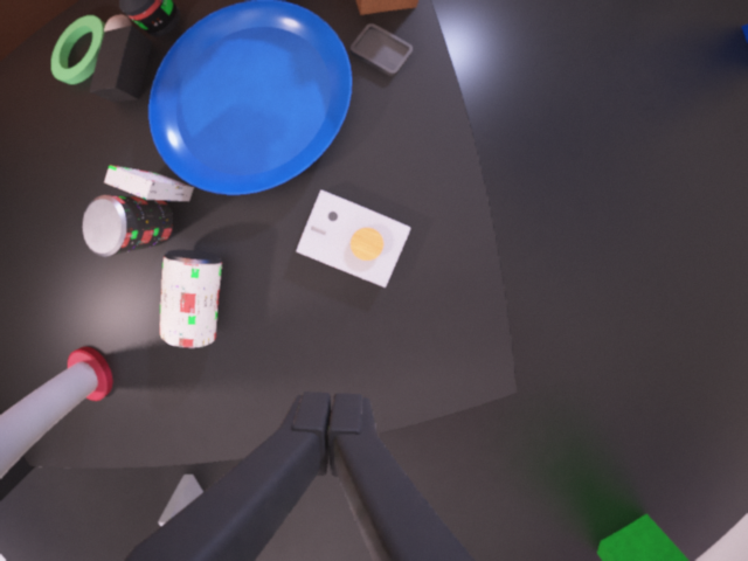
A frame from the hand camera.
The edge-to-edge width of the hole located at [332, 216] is 1.2 cm.
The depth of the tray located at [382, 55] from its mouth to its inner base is 0.8 cm.
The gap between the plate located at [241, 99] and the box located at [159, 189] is 0.7 cm.
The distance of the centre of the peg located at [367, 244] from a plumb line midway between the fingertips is 3.6 cm.
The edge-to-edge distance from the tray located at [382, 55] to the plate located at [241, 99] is 2.0 cm.
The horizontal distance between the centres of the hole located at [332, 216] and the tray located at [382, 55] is 23.0 cm.
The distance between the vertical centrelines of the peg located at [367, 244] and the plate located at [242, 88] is 24.4 cm.
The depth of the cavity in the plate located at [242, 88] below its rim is 3.1 cm.
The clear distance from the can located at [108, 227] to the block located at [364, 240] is 17.6 cm.
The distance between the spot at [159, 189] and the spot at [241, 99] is 16.0 cm.
